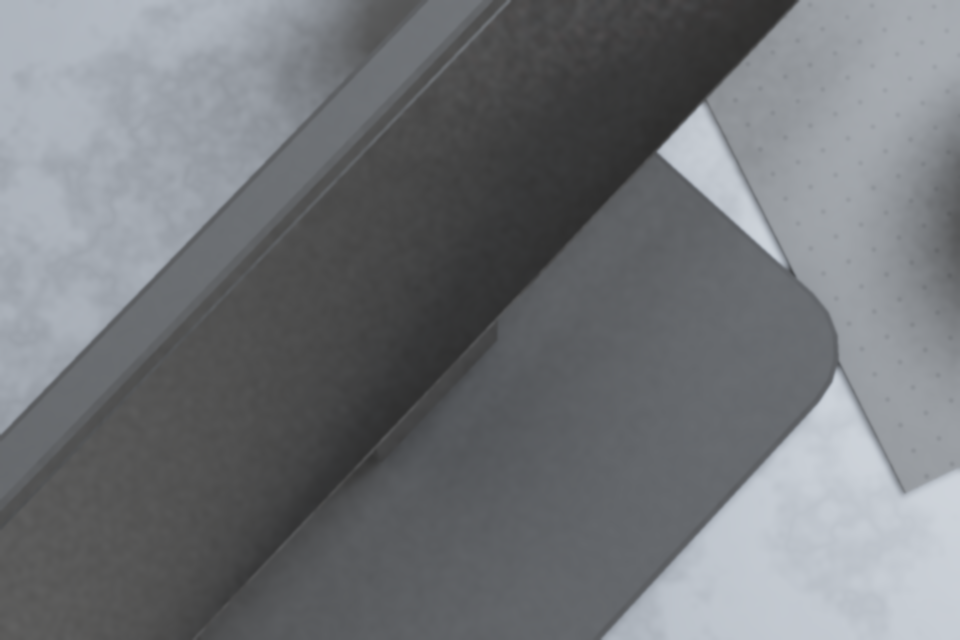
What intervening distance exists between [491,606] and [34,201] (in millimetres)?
204

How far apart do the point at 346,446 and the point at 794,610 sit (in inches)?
9.72

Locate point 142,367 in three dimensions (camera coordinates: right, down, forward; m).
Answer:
(-0.051, 0.007, 0.389)

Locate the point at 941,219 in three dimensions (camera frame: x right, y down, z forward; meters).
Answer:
(0.154, -0.033, 0.865)

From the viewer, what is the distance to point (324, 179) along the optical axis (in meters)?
0.394

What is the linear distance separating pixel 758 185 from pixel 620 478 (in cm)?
11.0

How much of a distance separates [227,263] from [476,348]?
43.1 centimetres

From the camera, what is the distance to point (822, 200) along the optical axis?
0.866m

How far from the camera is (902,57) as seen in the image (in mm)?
874

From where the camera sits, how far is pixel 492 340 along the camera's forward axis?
0.838 m

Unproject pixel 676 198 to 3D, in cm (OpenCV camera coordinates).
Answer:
(6.5, -4.0, 85.6)

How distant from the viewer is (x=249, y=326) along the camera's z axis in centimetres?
43.0

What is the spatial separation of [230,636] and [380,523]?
2.37 inches

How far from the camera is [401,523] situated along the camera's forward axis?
840mm

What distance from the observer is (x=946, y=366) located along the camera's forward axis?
0.857 metres

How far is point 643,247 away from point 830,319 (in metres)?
0.066

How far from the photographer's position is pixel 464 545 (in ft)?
2.750

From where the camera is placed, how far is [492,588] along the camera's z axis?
2.743 ft
